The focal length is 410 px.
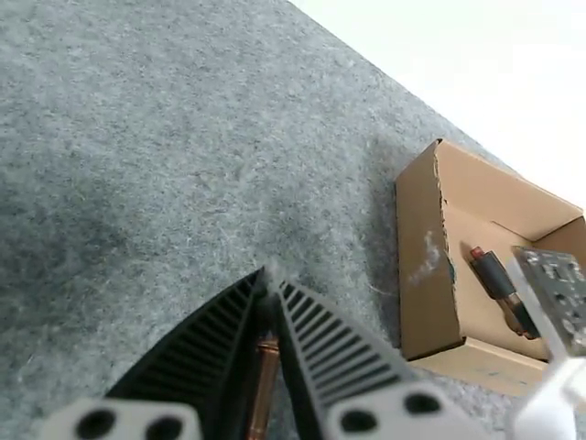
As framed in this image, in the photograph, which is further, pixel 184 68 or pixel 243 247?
pixel 184 68

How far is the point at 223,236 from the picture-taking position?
238 millimetres

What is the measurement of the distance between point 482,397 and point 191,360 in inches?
9.33

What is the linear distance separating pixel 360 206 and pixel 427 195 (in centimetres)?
4.7

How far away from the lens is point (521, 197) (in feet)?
1.08

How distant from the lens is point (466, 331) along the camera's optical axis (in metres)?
0.28

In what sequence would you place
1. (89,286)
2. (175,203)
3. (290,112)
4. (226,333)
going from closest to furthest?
(226,333) < (89,286) < (175,203) < (290,112)

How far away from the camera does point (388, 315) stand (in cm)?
26.1

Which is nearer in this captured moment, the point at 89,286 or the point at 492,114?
the point at 89,286

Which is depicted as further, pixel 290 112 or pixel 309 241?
pixel 290 112

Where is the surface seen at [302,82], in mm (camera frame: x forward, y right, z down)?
(345, 9, -114)

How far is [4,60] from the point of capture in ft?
0.76

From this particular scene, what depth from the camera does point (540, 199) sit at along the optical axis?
328 millimetres

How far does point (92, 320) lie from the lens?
0.609ft

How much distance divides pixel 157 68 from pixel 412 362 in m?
0.25

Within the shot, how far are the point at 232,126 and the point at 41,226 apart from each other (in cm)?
13.5

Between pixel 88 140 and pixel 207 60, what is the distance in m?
0.12

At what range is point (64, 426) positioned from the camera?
2.76 inches

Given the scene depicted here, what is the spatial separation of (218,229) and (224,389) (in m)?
0.16

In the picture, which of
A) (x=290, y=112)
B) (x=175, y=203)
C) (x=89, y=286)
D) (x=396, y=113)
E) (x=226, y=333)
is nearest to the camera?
(x=226, y=333)

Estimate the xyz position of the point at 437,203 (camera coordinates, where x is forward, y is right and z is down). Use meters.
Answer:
(0.268, 0.094, -0.011)

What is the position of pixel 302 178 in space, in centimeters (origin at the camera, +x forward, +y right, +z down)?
(28.9, 0.8, -2.9)

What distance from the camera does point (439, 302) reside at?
236mm
